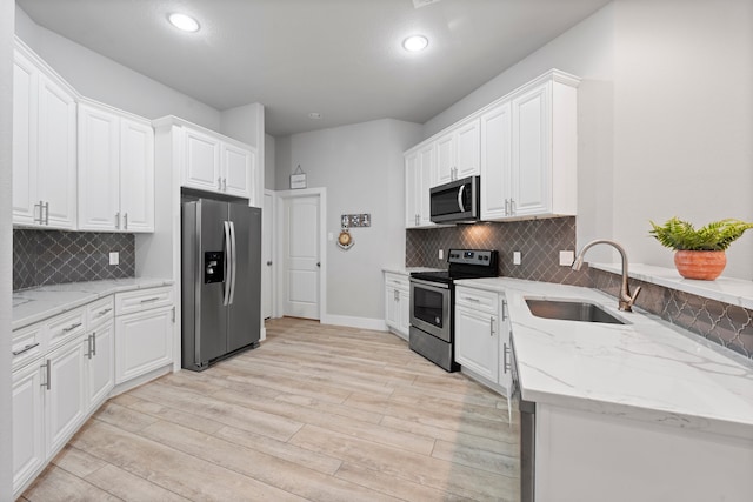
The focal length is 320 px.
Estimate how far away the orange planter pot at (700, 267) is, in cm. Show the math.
Edges: (674, 263), (726, 263)
True size: about 21.6 cm
Size in pixels = 726 - 674 = 52 px
Depth = focal length * true size / size in pixels = 320 * 21.6 / 52 = 132.9 cm
